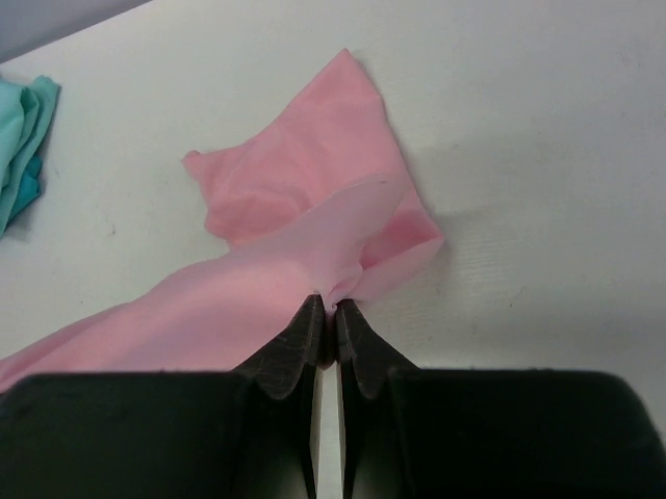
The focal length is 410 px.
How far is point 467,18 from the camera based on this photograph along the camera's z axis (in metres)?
0.364

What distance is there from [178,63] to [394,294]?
1.200ft

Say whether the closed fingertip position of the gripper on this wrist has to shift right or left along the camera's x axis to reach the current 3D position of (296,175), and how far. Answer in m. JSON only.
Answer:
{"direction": "left", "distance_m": 0.030}

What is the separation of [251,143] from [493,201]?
0.793 ft

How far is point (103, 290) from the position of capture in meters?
0.480

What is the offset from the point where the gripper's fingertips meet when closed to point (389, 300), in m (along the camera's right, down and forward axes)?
(0.055, 0.028, 0.213)

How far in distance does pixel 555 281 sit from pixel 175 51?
18.50 inches

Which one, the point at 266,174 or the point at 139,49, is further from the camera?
the point at 139,49

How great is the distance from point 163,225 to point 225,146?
0.113 metres

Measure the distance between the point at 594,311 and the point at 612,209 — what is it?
0.079 meters

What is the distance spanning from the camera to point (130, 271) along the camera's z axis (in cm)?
46.8

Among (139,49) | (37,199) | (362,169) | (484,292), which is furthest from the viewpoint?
(37,199)

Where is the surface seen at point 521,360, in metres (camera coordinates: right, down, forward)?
(0.151, 0.089, 0.321)

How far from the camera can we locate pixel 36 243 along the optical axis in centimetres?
52.7

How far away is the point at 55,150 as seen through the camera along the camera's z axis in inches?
21.00

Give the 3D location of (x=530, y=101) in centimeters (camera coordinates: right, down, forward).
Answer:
(16.6, -12.3, 33.9)

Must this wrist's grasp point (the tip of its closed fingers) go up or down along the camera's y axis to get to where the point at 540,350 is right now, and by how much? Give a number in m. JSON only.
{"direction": "down", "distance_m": 0.062}

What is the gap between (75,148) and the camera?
52.1 centimetres

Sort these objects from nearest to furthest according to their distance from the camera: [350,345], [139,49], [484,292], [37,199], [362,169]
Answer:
[350,345], [484,292], [362,169], [139,49], [37,199]

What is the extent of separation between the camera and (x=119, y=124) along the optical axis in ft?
1.634

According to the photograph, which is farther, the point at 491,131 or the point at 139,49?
the point at 139,49

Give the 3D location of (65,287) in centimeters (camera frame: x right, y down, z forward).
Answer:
(-32.9, 4.9, 50.2)

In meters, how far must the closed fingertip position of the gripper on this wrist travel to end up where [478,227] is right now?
0.234

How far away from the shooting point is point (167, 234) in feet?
1.492

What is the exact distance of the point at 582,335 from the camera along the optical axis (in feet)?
1.013

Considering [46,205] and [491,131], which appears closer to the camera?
[491,131]

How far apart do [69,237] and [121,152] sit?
0.128 metres
